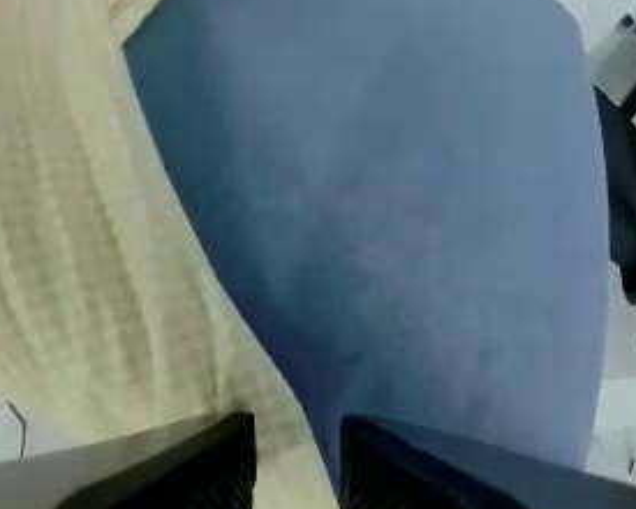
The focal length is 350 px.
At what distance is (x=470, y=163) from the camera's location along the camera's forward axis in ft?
0.614

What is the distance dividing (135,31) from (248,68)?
71 mm

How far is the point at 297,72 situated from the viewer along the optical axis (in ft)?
0.585

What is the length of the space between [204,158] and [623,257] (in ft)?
2.696

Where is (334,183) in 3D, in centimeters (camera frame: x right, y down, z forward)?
(0.7, -3.2, 15.7)

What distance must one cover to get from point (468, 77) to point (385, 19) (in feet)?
0.238

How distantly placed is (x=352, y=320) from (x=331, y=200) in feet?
0.175

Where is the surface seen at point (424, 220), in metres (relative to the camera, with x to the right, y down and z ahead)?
(0.051, -0.016, 0.163)

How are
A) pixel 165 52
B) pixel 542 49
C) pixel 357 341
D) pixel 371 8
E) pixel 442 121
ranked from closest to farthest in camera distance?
pixel 357 341, pixel 165 52, pixel 442 121, pixel 371 8, pixel 542 49

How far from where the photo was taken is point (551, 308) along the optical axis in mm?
167

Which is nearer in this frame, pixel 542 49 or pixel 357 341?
pixel 357 341

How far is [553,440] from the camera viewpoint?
141mm

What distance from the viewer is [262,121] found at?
16.0 cm

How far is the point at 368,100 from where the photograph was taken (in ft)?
0.603

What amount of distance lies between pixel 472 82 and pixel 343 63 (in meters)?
0.098

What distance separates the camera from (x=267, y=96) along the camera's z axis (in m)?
0.167

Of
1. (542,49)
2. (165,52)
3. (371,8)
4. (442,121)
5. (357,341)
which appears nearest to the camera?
(357,341)

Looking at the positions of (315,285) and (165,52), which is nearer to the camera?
(315,285)

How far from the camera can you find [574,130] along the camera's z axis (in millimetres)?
241

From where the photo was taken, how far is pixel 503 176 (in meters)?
0.191

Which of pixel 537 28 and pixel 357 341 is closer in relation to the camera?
pixel 357 341

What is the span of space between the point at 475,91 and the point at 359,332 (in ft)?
0.613

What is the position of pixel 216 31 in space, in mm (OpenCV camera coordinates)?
(-58, -130, 177)
